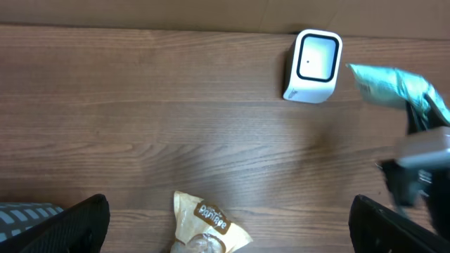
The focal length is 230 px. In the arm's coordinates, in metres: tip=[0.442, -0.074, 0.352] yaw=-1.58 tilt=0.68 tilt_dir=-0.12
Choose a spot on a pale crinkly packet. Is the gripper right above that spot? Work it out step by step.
Pale crinkly packet: at (208, 234)
Where the gripper would land: (208, 184)
Offset right in the image ≈ 0.001 m
Offset up in the image ≈ -0.079 m
Image right, in the arm's axes = (cos(yaw), sin(yaw)) = (cos(-1.58), sin(-1.58)) = (-0.009, -1.000)
Image up, in the arm's axes = (-sin(yaw), cos(yaw)) = (1.000, -0.009)
Move = offset right × image right + offset up × image up = 0.001 × (-0.009, -1.000) + (-0.079) × (1.000, -0.009) = (-0.079, 0.000) m
Goal = tip + move = (0.442, -0.074) + (-0.079, 0.000) = (0.363, -0.074) m
Distance to move = √((-0.079)² + 0.000²) = 0.079 m
Lined up (within 0.02 m)? 0.079 ≥ 0.02, so no
